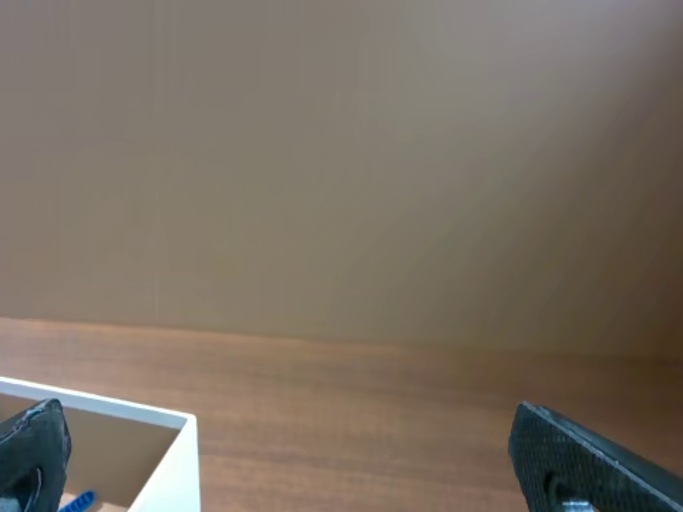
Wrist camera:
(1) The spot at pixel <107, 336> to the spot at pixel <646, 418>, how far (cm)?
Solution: 66
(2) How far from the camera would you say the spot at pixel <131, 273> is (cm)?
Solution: 59
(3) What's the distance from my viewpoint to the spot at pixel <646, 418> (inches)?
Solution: 21
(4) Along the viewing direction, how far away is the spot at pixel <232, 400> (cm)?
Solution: 49
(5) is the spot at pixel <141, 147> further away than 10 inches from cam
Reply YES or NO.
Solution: YES
